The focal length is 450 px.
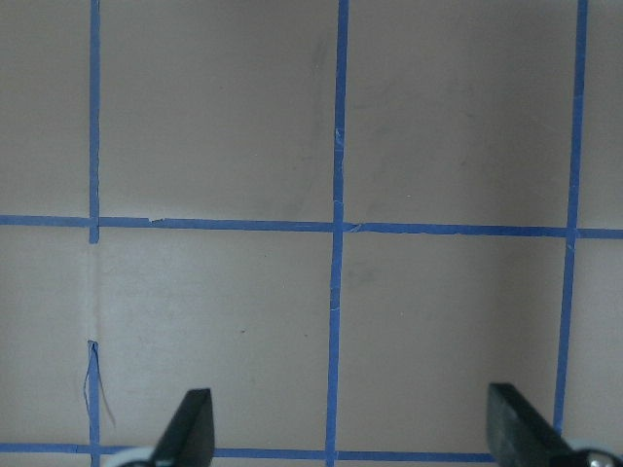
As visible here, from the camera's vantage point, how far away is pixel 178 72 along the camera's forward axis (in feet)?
1.46

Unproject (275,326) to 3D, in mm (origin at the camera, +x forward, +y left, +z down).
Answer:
(465, 39, 95)

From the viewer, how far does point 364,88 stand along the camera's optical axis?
448mm

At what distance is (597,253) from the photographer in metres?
0.46

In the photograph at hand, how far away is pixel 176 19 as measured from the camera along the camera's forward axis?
0.44 meters

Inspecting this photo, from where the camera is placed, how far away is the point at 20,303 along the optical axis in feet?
1.51

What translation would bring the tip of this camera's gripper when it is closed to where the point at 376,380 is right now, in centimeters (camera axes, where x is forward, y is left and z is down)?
(31.0, -5.3, 9.5)

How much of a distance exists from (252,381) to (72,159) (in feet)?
0.95

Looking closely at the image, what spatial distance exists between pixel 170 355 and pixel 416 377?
0.835ft

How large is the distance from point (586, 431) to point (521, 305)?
156mm

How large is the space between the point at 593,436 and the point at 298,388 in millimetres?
317

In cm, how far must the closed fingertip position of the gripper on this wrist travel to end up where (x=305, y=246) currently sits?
30.3

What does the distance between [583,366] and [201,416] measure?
1.545 feet

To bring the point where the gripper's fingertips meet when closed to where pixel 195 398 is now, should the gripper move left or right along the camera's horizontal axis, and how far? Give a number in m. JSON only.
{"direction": "left", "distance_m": 0.048}

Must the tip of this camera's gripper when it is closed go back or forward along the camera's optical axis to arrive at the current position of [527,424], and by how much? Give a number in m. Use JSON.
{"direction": "back", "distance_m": 0.042}

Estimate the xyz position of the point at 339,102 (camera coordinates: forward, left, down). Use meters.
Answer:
(0.449, -0.025, -0.130)

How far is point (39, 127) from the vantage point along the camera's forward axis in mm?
448

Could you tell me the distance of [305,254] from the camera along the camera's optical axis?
0.46m

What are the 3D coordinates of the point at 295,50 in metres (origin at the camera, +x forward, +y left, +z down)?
(0.445, 0.018, -0.180)

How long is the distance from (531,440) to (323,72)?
1.301ft

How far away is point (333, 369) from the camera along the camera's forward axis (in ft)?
1.54

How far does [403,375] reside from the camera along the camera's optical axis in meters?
0.47
